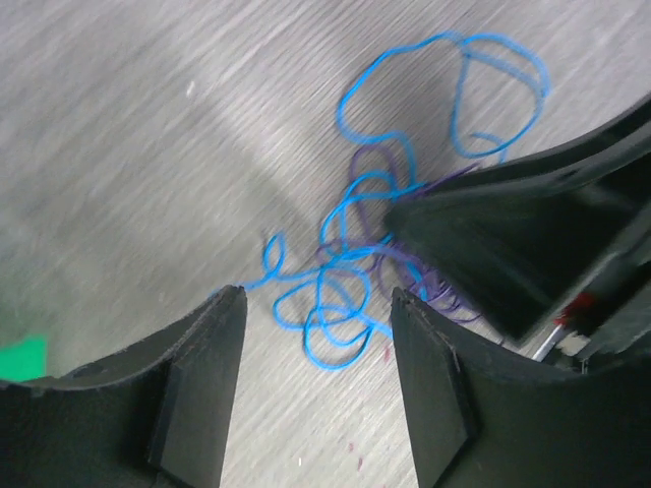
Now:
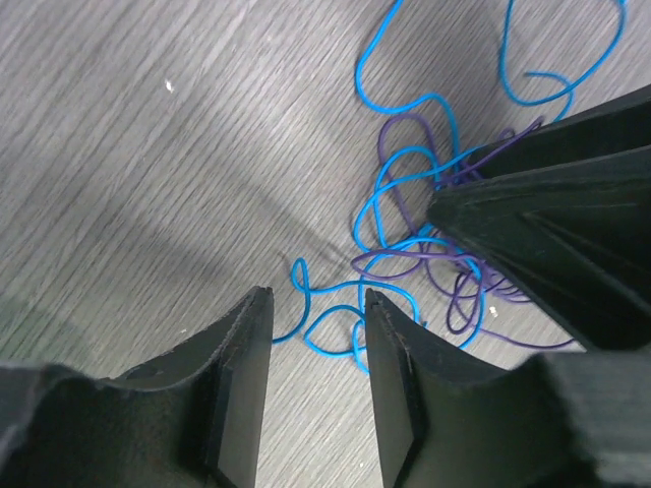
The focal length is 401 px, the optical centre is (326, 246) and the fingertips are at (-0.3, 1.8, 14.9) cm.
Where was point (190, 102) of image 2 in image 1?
[203, 107]
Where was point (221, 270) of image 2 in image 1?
[203, 250]
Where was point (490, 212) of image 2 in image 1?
[436, 220]
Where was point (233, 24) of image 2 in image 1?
[249, 54]
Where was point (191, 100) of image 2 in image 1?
[205, 105]
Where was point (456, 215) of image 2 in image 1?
[406, 221]
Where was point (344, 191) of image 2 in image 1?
[318, 199]
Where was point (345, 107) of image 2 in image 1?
[326, 133]
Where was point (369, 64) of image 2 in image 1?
[349, 104]
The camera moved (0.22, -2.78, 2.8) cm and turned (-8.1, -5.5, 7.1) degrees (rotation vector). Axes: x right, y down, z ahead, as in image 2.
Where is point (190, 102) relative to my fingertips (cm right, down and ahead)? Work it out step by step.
Match in image 1: (203, 107)
Lens distortion: small
Corrected for the turn = (203, 107) rotated by (8.1, 5.5, -7.1) degrees = (218, 60)
Disparity in y = 60 − 102 = -42 px
Pixels from centre = 60 − 246 = -186 px
Depth = (focal length × move down − pixels from centre × move ahead) / disparity = (401 × (-2.78) − (-186) × 2.8) / (-42) = (-1114.78 − (-520.8)) / (-42) = -593.98 / (-42) = 14.1 cm
Right of the camera = (x − centre x) × depth / focal length = (190 − 326) × 14.1 / 401 = -4.8 cm
Down from the camera = (y − centre y) × depth / focal length = (102 − 246) × 14.1 / 401 = -5.1 cm
Offset = (right, down, depth) − fingertips = (-4.8, -5.1, 14.1) − (-0.3, 1.8, 14.9) = (-4.5, -6.9, -0.8) cm
Between the fingers? no
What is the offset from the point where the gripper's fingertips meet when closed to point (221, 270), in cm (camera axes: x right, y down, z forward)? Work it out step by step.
Match in image 1: (203, 250)
Lens distortion: small
Corrected for the turn = (203, 250) rotated by (8.1, 5.5, -7.1) degrees = (241, 206)
Disparity in y = 206 − 270 = -64 px
Pixels from centre = 206 − 246 = -40 px
Depth = (focal length × move down − pixels from centre × move ahead) / disparity = (401 × (-2.78) − (-40) × 2.8) / (-64) = (-1114.78 − (-112)) / (-64) = -1002.78 / (-64) = 15.7 cm
Right of the camera = (x − centre x) × depth / focal length = (221 − 326) × 15.7 / 401 = -4.1 cm
Down from the camera = (y − centre y) × depth / focal length = (270 − 246) × 15.7 / 401 = 0.9 cm
Offset = (right, down, depth) − fingertips = (-4.1, 0.9, 15.7) − (-0.3, 1.8, 14.9) = (-3.8, -0.9, 0.8) cm
Between the fingers? maybe
